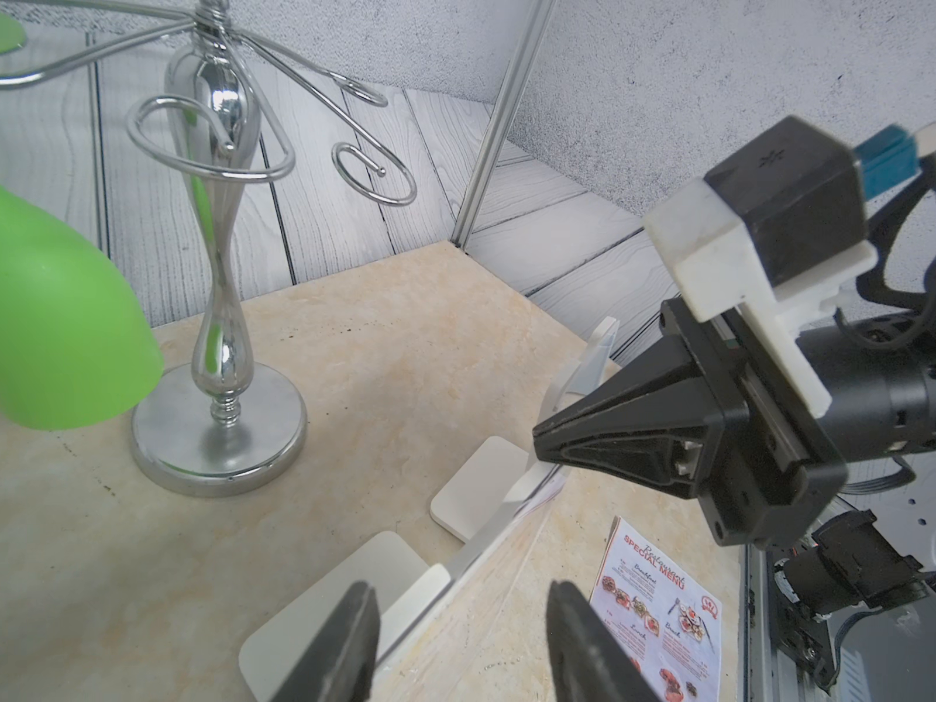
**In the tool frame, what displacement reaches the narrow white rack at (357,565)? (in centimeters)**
left by 8.2, down by 20.6 and forward by 17.1

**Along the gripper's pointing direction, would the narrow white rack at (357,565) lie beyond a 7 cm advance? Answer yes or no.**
yes

